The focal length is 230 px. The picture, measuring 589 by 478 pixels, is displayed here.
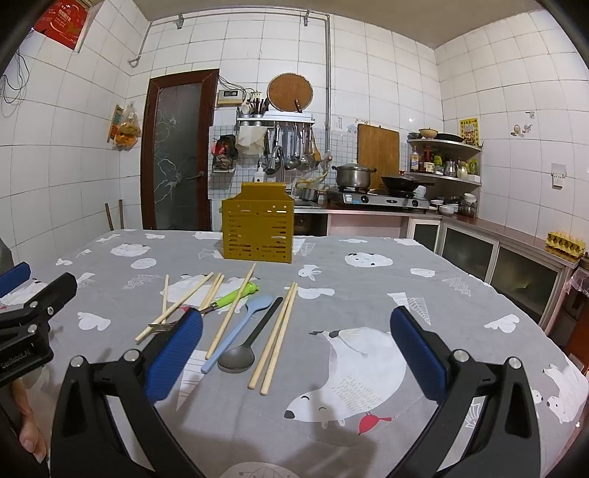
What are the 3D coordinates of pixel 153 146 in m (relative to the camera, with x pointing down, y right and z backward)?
(-0.793, -1.183, -1.504)

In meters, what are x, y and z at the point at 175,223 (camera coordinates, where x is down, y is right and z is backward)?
(-0.155, -1.011, -1.721)

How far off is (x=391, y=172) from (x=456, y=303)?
1.801 m

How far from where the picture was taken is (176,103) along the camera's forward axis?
1441 millimetres

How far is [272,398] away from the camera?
159mm

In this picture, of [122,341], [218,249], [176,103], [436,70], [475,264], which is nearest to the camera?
[122,341]

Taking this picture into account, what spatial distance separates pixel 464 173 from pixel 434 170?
288mm

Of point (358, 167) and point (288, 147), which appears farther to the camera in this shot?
point (288, 147)

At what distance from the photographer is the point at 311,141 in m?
1.652

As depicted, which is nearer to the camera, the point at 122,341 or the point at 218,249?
the point at 122,341

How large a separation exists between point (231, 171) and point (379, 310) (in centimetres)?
158.8

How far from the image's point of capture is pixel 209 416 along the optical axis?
132 millimetres

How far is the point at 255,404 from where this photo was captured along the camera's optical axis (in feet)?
0.496

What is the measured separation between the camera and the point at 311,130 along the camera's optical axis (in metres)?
1.626

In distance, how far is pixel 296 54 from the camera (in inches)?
57.40

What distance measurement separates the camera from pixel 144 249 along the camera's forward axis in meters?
0.492

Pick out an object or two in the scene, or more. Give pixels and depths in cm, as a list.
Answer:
- black spoon (243, 349): 21.6 cm
- light blue spoon (259, 301): 31.6 cm
- yellow slotted utensil holder (258, 232): 46.6 cm
- pot (353, 177): 143.8 cm
- green handle (228, 298): 30.9 cm

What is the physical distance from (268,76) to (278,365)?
196.8 centimetres
